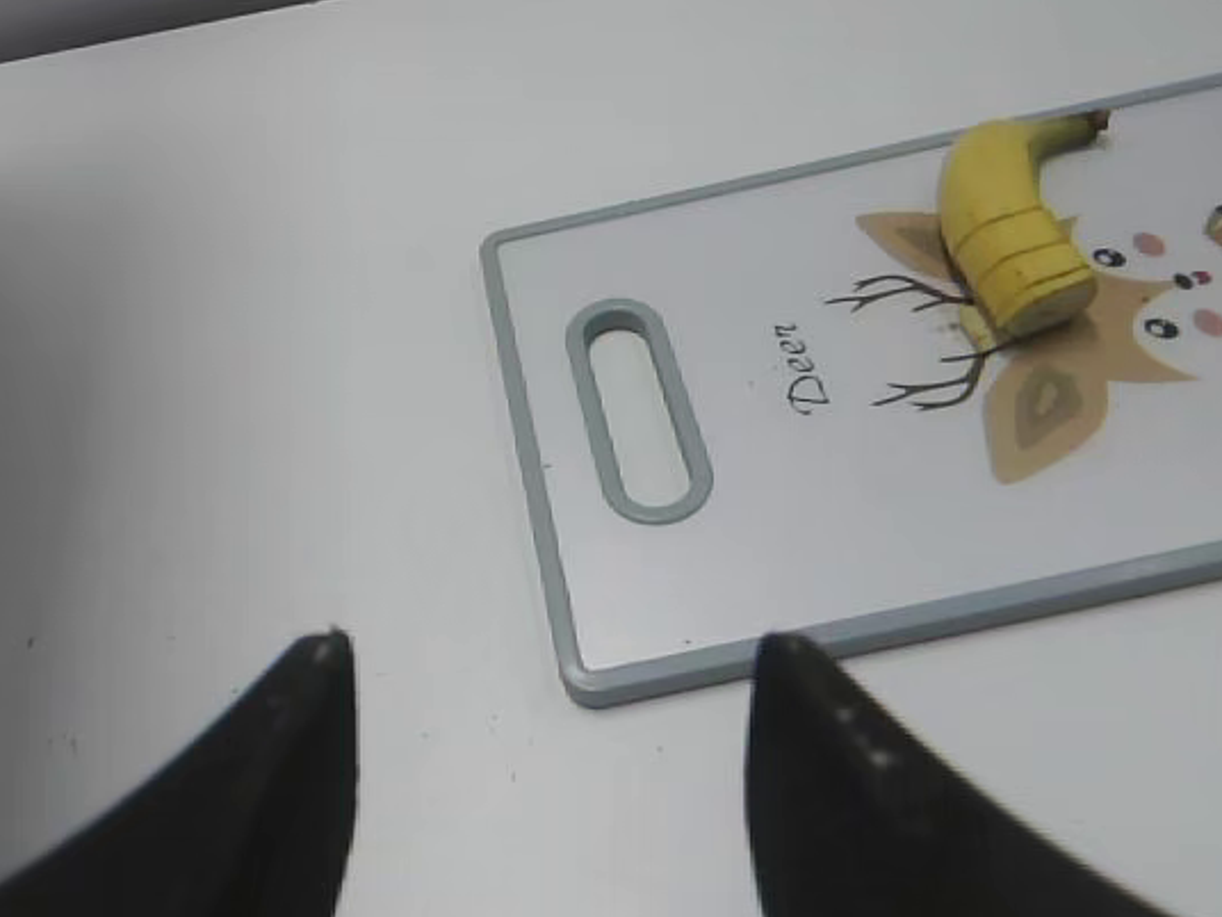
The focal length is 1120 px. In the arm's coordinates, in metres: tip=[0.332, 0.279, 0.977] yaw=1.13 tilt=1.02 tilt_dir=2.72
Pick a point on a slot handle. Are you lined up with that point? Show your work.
Slot handle: at (637, 411)
Where the gripper would land if lowered straight down: below the image
Gap right in the image ~ 0.030 m
Gap up in the image ~ 0.215 m
Image right, in the arm's axes = (cos(yaw), sin(yaw)) = (cos(1.13), sin(1.13)) = (0.427, 0.904)
Image up, in the arm's axes = (-sin(yaw), cos(yaw)) = (-0.904, 0.427)
Move = gap right * image right + gap up * image up = 0.030 * (0.427, 0.904) + 0.215 * (-0.904, 0.427) = (-0.182, 0.119) m
New position = tip + move = (0.332, 0.279) + (-0.182, 0.119) = (0.150, 0.398) m
Length of the move = sqrt((-0.182)**2 + 0.119**2) = 0.217 m
Lined up (within 0.02 m)? 0.217 >= 0.02, so no
